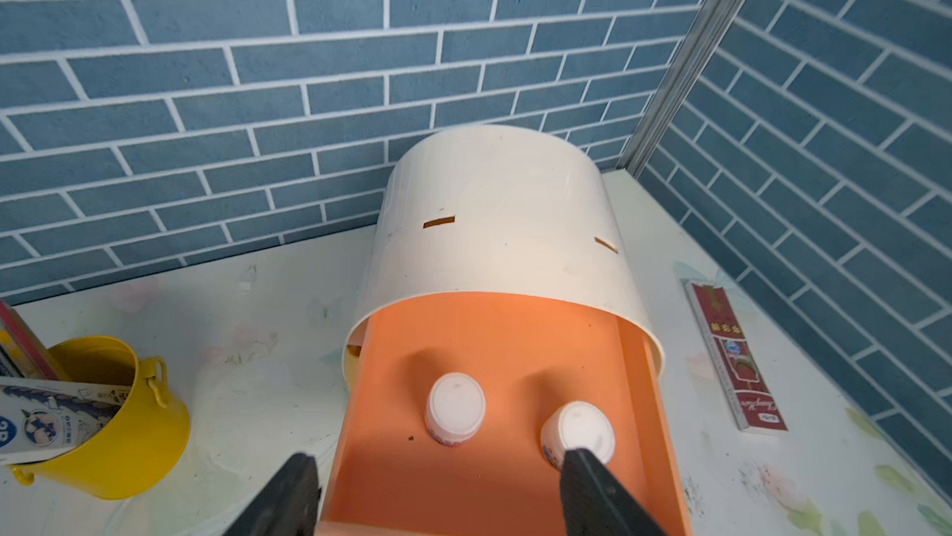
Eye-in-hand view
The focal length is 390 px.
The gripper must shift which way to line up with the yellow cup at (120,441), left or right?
Left, as far as I can tell.

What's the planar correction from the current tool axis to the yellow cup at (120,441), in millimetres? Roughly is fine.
Move the gripper 245 millimeters left and 176 millimeters down.

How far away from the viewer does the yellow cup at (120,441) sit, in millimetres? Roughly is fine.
Maybe 296 millimeters.

